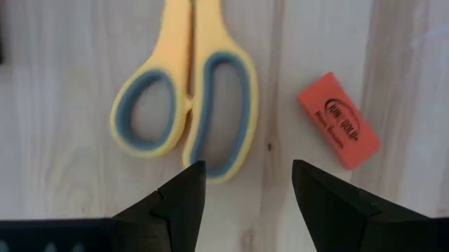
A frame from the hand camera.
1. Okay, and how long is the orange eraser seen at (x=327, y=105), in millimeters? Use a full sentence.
The object referred to as the orange eraser seen at (x=327, y=105) is roughly 47 millimeters long.
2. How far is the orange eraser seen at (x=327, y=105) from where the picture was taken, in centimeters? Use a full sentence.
The camera is separated from the orange eraser seen at (x=327, y=105) by 11.1 centimeters.
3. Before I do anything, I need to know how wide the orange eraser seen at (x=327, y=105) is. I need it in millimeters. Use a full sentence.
To grasp the orange eraser seen at (x=327, y=105), the gripper must open about 20 millimeters.
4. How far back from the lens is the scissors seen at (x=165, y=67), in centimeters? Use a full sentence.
The z-distance from the camera to the scissors seen at (x=165, y=67) is 10.9 centimeters.
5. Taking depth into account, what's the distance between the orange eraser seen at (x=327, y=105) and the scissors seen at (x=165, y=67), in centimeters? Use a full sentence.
In the real scene, the orange eraser seen at (x=327, y=105) and the scissors seen at (x=165, y=67) are separated by 8.1 centimeters, point to point.
